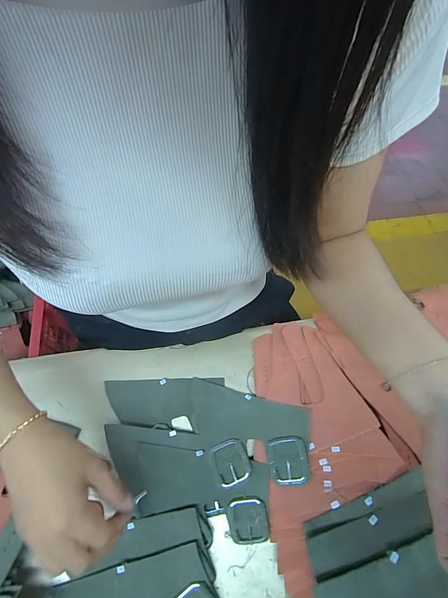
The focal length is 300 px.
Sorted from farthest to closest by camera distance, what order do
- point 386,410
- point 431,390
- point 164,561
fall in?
point 386,410
point 164,561
point 431,390

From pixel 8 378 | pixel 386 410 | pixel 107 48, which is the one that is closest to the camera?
pixel 107 48

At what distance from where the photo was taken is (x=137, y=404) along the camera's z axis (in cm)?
39.3

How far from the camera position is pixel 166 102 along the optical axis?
0.540 ft

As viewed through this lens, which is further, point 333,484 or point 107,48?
point 333,484

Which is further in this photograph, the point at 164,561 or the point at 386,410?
the point at 386,410

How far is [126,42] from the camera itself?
0.14m

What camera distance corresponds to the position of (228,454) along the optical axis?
0.35 m

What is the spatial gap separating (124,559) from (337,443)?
259 mm

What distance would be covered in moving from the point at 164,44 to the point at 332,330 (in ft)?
1.25

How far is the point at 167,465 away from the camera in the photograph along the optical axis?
0.36 metres

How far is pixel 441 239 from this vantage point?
4.509 ft

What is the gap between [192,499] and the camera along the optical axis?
340 millimetres

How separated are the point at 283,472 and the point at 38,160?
1.168ft

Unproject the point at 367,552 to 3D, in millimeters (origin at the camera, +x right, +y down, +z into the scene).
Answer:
(135, 239, 277)

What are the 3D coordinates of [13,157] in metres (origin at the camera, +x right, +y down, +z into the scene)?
(-0.106, -0.071, 0.151)

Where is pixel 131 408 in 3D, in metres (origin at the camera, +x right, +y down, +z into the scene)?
(-0.121, 0.143, 0.390)

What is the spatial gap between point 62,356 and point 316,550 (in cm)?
38.4

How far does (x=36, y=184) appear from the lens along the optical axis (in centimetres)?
16.4

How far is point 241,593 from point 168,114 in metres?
0.45

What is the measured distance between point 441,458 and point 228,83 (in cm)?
25.4

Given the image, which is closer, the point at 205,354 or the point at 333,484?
the point at 333,484

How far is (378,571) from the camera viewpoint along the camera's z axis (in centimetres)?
26.5
